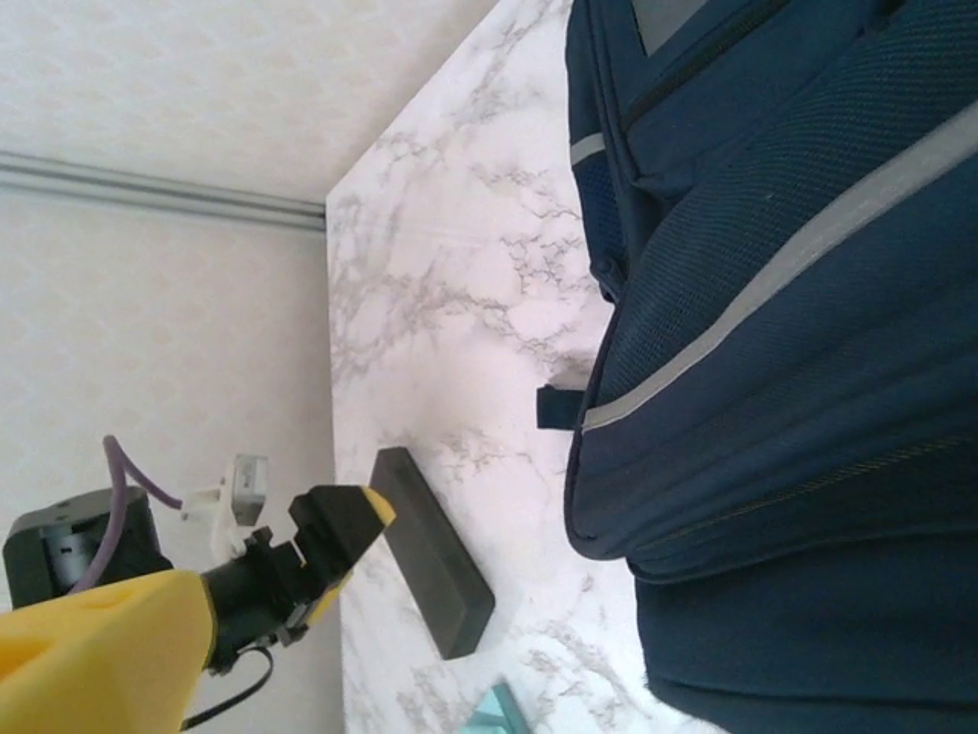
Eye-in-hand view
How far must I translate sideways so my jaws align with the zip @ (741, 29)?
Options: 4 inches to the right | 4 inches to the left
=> 4 inches to the right
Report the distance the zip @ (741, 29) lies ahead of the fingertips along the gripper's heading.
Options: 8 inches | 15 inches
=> 8 inches
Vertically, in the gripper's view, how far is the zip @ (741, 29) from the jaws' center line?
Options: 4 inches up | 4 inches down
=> 4 inches up
